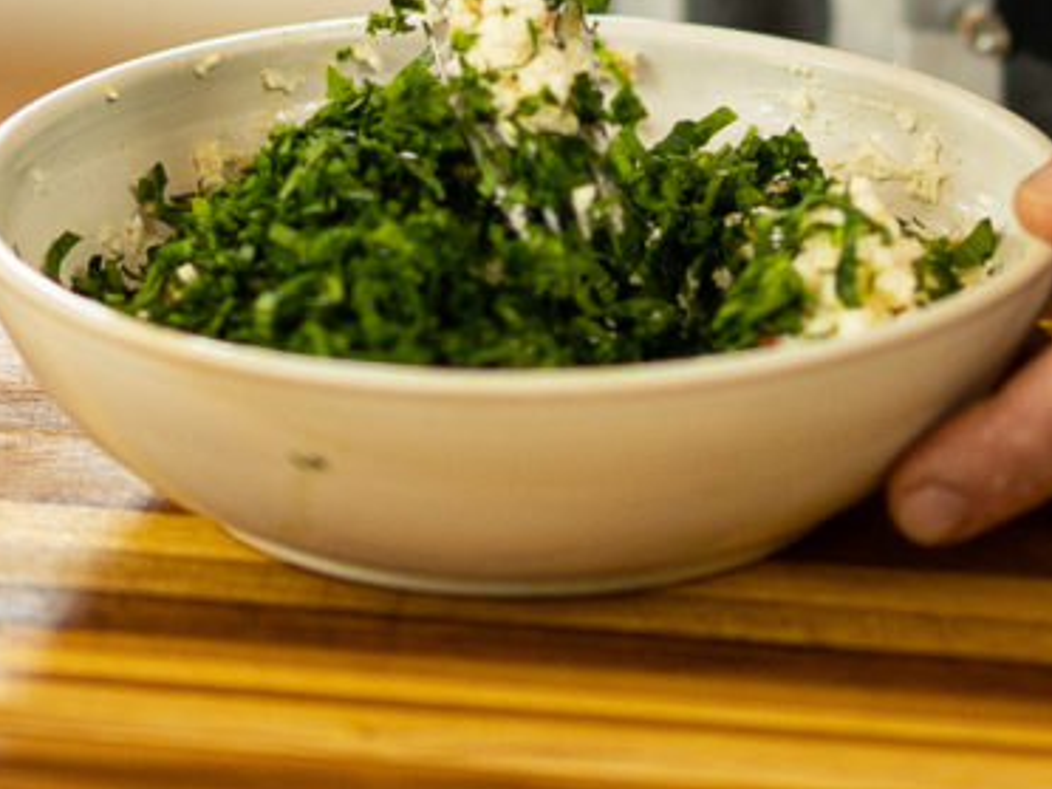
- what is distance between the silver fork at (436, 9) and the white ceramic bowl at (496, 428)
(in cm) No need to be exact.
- About 14 centimetres apart.
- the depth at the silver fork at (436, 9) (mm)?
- 987 millimetres, roughly.
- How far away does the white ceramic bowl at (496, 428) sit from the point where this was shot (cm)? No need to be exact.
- I'd say 86 centimetres.
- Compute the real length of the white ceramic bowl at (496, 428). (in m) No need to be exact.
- I'd say 0.18 metres.
